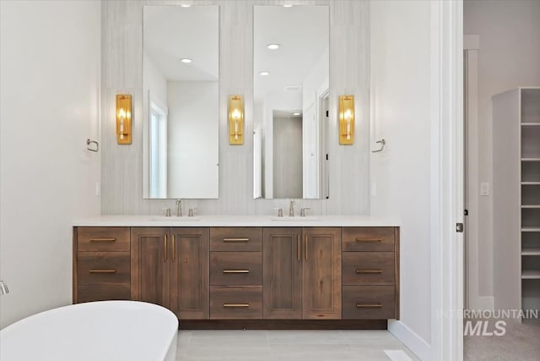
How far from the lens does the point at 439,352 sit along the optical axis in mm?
2459

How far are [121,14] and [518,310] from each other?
13.5 ft

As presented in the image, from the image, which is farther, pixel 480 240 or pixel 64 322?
pixel 480 240

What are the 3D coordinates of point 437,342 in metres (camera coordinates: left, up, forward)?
(-0.97, -0.94, 2.48)

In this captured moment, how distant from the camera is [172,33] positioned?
3.71 m

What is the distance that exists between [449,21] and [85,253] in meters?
2.83

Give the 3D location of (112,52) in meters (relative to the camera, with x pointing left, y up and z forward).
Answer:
(1.35, 1.09, 3.69)

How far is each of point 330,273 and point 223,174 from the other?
1.27 metres

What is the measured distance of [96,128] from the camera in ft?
11.8

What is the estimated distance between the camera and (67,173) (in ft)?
9.68

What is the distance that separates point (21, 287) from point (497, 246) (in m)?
3.52

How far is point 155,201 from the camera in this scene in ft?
12.2

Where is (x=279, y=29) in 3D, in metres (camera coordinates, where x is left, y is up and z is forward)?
(-0.08, 1.31, 3.73)

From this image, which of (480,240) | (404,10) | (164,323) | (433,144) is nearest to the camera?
(164,323)

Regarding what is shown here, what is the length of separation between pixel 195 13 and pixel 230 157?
1281mm

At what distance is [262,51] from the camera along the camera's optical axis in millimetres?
3730

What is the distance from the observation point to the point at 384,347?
2930 mm

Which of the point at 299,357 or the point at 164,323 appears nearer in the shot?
the point at 164,323

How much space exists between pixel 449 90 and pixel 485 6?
1834mm

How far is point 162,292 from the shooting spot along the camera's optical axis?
10.3ft

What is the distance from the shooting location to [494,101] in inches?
144

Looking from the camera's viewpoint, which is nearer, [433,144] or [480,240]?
[433,144]

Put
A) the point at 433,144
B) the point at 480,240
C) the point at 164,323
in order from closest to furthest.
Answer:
the point at 164,323 → the point at 433,144 → the point at 480,240
